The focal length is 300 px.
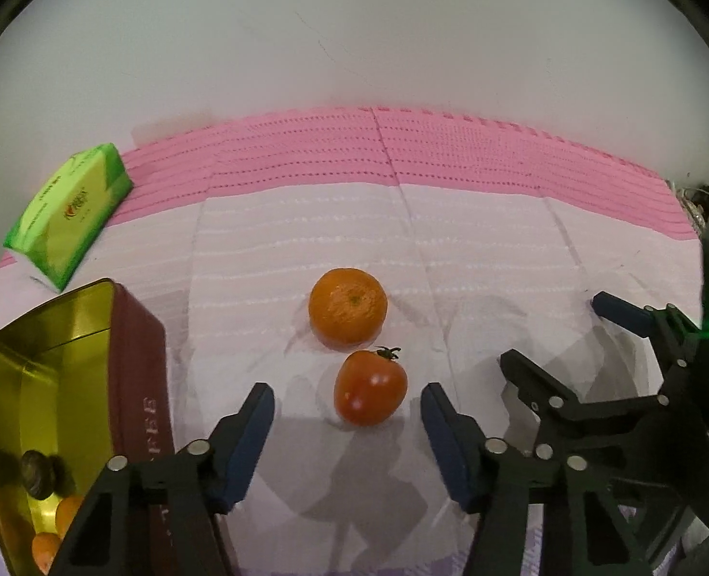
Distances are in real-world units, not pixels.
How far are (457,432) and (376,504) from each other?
0.226 ft

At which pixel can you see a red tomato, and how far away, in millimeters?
(370, 393), 117 millimeters

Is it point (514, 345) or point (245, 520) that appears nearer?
point (245, 520)

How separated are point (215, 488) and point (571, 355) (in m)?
0.20

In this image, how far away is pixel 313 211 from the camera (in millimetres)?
204

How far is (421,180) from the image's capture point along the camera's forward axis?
0.23 metres

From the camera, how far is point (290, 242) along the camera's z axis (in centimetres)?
19.0

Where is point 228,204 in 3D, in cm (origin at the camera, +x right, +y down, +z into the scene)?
(-9.6, -6.6, 20.9)

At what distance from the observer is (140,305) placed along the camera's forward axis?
0.13 metres

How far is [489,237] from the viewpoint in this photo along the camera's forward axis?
0.20 meters

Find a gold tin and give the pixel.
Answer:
[51, 360]

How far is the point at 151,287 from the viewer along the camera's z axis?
17.0cm

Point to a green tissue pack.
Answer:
(69, 216)

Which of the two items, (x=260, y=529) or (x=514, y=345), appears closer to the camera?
(x=260, y=529)

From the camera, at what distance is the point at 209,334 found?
153 mm

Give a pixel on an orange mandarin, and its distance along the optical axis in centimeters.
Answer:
(348, 306), 13.6 centimeters

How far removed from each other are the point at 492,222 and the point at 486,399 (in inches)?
5.29

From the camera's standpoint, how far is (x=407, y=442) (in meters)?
0.13

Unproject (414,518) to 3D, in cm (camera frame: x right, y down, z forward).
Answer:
(2.9, 10.8, 10.7)

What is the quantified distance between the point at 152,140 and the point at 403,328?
37.1 cm

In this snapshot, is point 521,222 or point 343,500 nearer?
point 343,500
